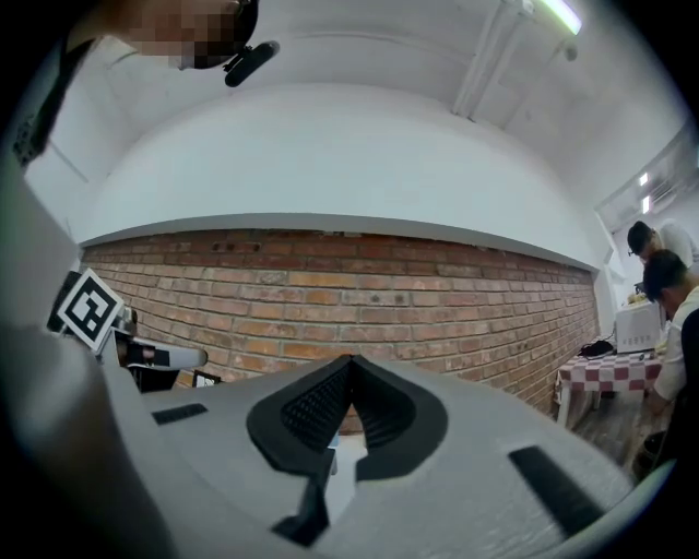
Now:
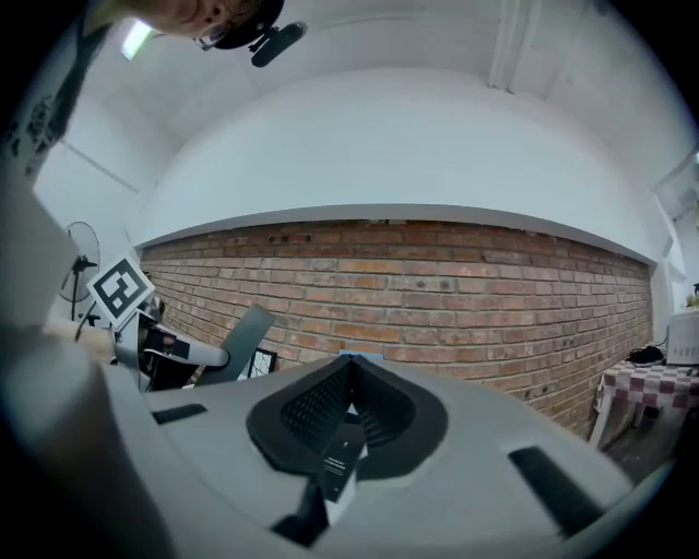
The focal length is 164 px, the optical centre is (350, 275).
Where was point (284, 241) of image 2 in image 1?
[230, 250]
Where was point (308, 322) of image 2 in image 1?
[254, 342]
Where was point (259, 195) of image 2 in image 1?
[207, 197]
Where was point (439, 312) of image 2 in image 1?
[395, 327]
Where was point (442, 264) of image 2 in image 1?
[397, 278]
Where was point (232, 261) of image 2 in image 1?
[172, 269]
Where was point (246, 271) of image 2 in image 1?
[186, 281]
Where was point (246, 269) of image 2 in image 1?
[186, 279]
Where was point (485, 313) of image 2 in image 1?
[441, 325]
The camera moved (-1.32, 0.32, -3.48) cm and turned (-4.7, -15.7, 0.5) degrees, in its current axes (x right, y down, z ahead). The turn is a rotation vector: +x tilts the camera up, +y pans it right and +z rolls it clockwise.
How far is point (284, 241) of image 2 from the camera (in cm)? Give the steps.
Match in image 1: (230, 250)
Lens distortion: too large to triangulate
Depth: about 69.9 cm
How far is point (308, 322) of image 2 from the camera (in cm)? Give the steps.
Match in image 1: (254, 342)
Lens distortion: too large to triangulate
Depth: about 58.7 cm
